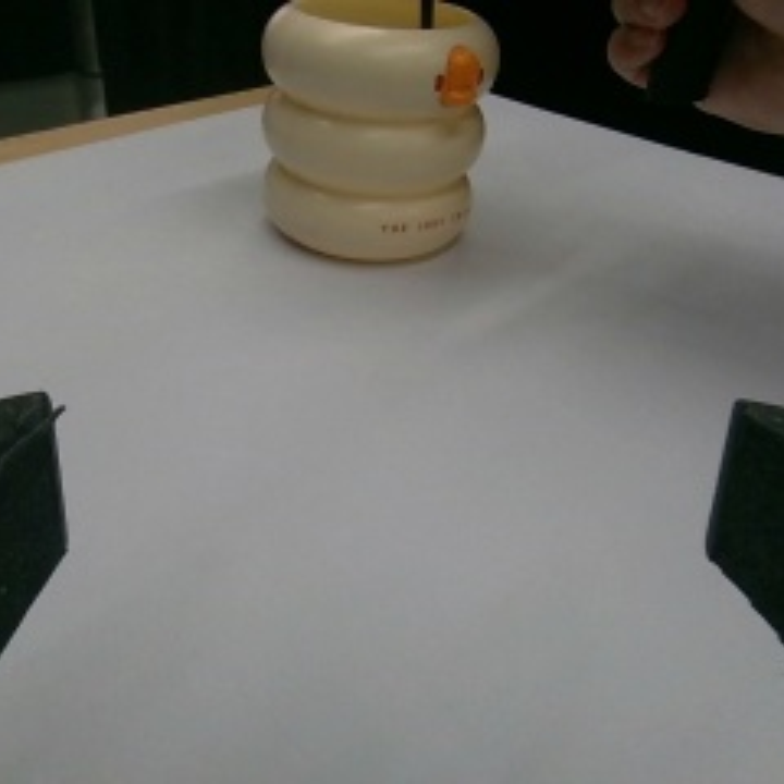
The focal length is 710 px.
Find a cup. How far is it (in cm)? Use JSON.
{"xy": [374, 125], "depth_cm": 28.9}
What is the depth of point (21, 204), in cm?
36.7
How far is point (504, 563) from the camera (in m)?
0.20
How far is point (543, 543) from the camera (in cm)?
20.5
